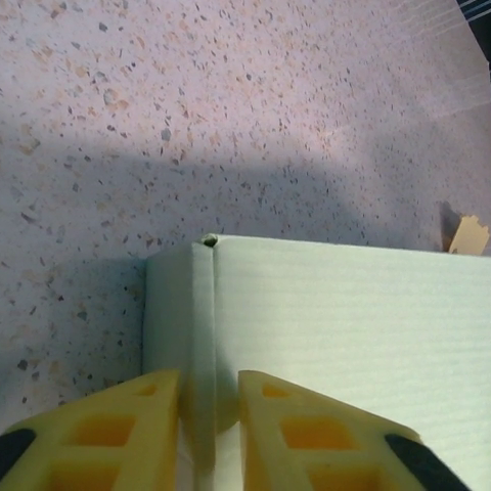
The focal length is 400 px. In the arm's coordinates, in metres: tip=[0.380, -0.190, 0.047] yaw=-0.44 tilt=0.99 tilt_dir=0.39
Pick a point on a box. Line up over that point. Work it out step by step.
Box: pixel (357, 338)
Where the gripper would land: (208, 391)
Offset right in the image ≈ 0.045 m
Offset up in the image ≈ 0.012 m
Image right, in the arm's axes = (cos(yaw), sin(yaw)) = (cos(-0.44), sin(-0.44)) = (0.905, -0.426)
Image up, in the arm's axes = (-sin(yaw), cos(yaw)) = (0.426, 0.905)
Move = offset right · image right + offset up · image up = 0.045 · (0.905, -0.426) + 0.012 · (0.426, 0.905) = (0.046, -0.008) m
New position = tip + move = (0.380, -0.190) + (0.046, -0.008) = (0.426, -0.198) m
Distance to move = √(0.046² + (-0.008)²) = 0.047 m
Lined up before moving (within 0.02 m)? 0.047 ≥ 0.02, so no
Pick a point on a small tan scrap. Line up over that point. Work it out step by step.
Small tan scrap: pixel (467, 234)
Where the gripper would land: (208, 391)
Offset right in the image ≈ 0.356 m
Offset up in the image ≈ 0.098 m
Image right, in the arm's axes = (cos(yaw), sin(yaw)) = (cos(-0.44), sin(-0.44)) = (0.905, -0.426)
Image up, in the arm's axes = (-sin(yaw), cos(yaw)) = (0.426, 0.905)
Move = offset right · image right + offset up · image up = 0.356 · (0.905, -0.426) + 0.098 · (0.426, 0.905) = (0.364, -0.063) m
New position = tip + move = (0.380, -0.190) + (0.364, -0.063) = (0.744, -0.253) m
Distance to move = √(0.364² + (-0.063)²) = 0.369 m
Lined up before moving (within 0.02 m)? 0.369 ≥ 0.02, so no
